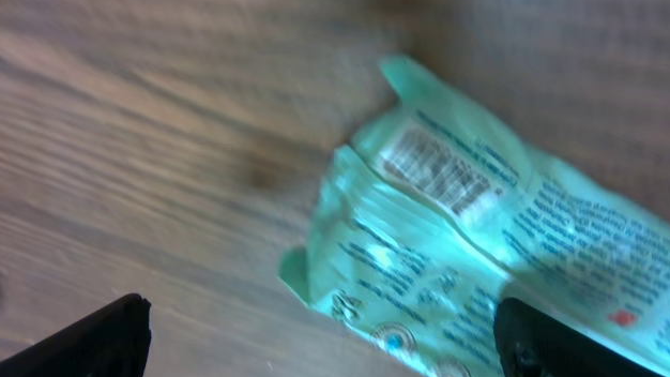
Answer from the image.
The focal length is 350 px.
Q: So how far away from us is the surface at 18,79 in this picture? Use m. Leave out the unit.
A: 0.126
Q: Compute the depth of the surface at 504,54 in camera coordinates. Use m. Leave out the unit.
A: 0.092
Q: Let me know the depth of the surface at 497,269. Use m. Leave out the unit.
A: 0.113
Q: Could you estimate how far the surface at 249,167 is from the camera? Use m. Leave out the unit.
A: 0.121
